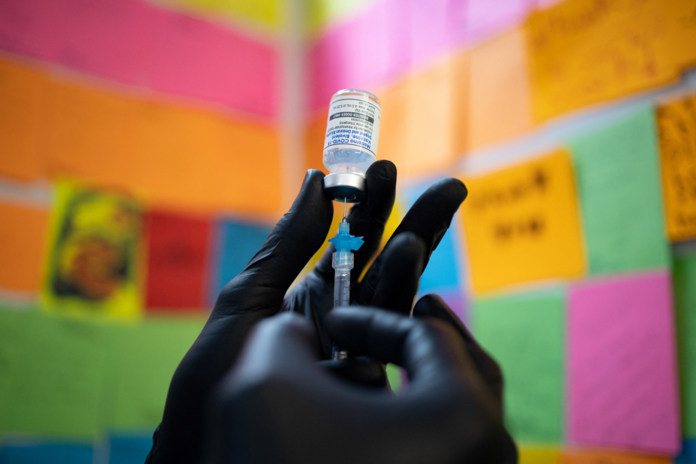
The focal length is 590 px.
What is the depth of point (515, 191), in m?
0.363
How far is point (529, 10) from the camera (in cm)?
36.9
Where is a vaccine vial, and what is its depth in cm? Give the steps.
Position in the image: (350, 143)
Opposite edges: (343, 200), (357, 90)
Apparent size = sqrt((357 - 343)^2 + (200 - 90)^2) = 111 px
Physical size: about 4.7 cm
Distance from the camera = focal length * physical size / apparent size = 590 * 4.7 / 111 = 25.0 cm
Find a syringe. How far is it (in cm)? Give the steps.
Position in the image: (342, 269)
Opposite edges: (338, 358), (345, 202)
Apparent size = sqrt((345 - 338)^2 + (358 - 202)^2) = 156 px
Physical size: about 6.5 cm
Distance from the camera = focal length * physical size / apparent size = 590 * 6.5 / 156 = 24.6 cm
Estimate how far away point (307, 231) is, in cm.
25.3
